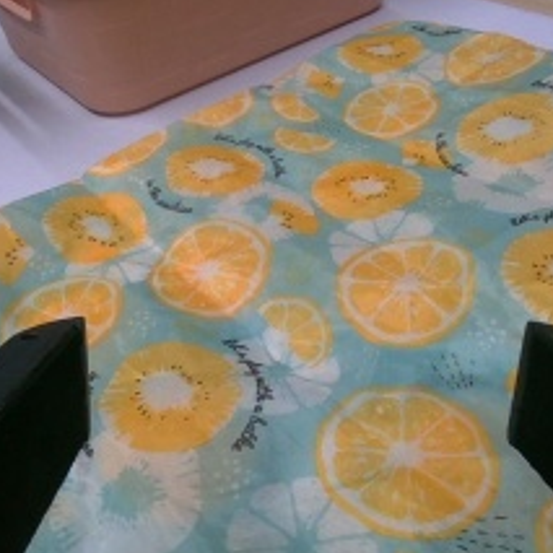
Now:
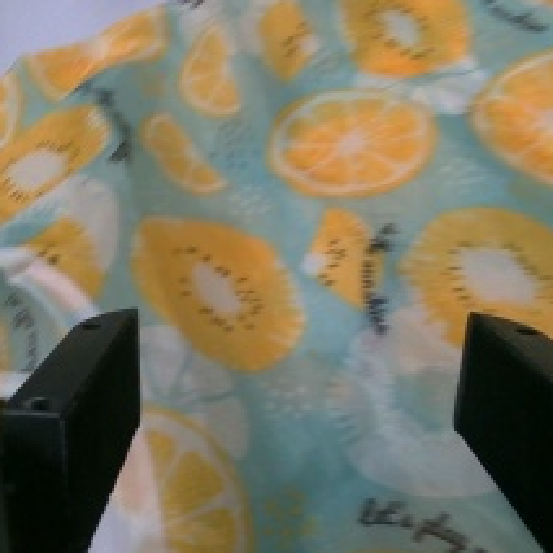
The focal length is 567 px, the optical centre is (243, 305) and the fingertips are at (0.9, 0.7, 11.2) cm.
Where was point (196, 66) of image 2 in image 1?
out of view
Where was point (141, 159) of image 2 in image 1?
out of view
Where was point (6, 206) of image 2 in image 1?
out of view
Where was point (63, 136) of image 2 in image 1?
out of view
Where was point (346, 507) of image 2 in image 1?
out of view
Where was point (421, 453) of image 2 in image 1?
[124, 537]
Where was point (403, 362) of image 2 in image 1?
[107, 472]
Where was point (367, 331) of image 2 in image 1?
[80, 457]
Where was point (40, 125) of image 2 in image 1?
out of view
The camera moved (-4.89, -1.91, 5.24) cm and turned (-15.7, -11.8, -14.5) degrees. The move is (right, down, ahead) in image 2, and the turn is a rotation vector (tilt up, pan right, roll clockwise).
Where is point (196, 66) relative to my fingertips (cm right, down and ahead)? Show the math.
Match in image 1: out of view, so can't triangulate
Estimated depth ≈ 18.7 cm
Right of the camera = (x − centre x) × depth / focal length = (196 − 243) × 18.7 / 567 = -1.6 cm
Down from the camera = (y − centre y) × depth / focal length = (66 − 305) × 18.7 / 567 = -7.9 cm
From the fingertips = (right, down, depth) − fingertips = (-1.6, -7.9, 18.7) − (0.9, 0.7, 11.2) = (-2.5, -8.6, 7.5) cm
Between the fingers? no
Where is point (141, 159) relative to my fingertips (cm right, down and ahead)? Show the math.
Match in image 1: out of view, so can't triangulate
Estimated depth ≈ 16.1 cm
Right of the camera = (x − centre x) × depth / focal length = (141 − 243) × 16.1 / 567 = -2.9 cm
Down from the camera = (y − centre y) × depth / focal length = (159 − 305) × 16.1 / 567 = -4.1 cm
From the fingertips = (right, down, depth) − fingertips = (-2.9, -4.1, 16.1) − (0.9, 0.7, 11.2) = (-3.8, -4.8, 4.9) cm
Between the fingers? no
